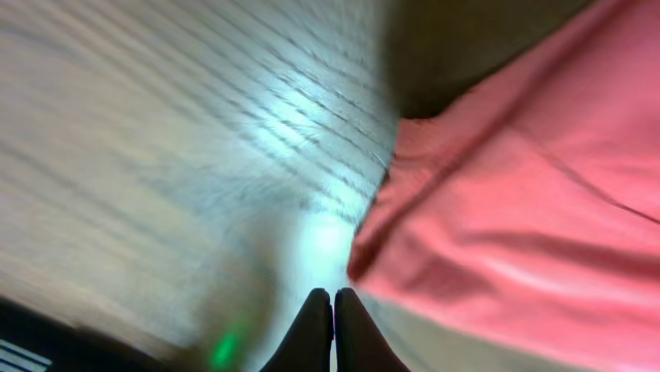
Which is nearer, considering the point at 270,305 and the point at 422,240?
the point at 422,240

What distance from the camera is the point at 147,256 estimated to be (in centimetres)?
18.1

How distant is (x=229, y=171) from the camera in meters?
0.144

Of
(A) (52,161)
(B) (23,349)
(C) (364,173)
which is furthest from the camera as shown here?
(B) (23,349)

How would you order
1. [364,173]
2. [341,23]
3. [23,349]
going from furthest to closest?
[23,349]
[364,173]
[341,23]

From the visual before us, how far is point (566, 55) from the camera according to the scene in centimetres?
9.9

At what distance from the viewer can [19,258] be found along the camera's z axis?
0.656 ft

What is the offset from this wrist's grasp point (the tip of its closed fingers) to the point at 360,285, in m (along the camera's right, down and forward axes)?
(0.013, 0.010, 0.054)

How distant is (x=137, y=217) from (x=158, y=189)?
24 millimetres

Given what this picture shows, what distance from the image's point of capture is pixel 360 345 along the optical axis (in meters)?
0.063

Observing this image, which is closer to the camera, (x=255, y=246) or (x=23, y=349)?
(x=255, y=246)

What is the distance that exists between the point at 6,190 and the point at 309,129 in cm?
16.8

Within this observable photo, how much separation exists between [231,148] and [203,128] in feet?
0.044

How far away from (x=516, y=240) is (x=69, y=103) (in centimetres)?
18.4

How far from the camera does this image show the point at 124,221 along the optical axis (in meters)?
0.170

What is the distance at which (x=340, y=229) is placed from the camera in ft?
0.496

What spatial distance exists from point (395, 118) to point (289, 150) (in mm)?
44

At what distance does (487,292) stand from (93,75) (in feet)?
0.579

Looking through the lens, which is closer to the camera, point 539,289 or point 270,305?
point 539,289

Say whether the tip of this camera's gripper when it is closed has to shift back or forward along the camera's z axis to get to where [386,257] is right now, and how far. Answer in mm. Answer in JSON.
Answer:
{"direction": "forward", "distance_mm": 38}

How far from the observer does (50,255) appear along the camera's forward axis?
0.637ft

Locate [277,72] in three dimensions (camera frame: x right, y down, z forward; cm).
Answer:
(-1.9, -4.1, 12.0)

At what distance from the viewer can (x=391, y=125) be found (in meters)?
0.123

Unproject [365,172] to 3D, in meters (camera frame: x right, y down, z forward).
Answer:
(0.013, -0.006, 0.135)

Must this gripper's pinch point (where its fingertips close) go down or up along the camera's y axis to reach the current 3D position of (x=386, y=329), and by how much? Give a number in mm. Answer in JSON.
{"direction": "down", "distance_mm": 43}

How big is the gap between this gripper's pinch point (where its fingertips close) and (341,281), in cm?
7.4

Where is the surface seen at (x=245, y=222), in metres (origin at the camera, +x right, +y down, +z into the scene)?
(-0.041, 0.017, 0.158)
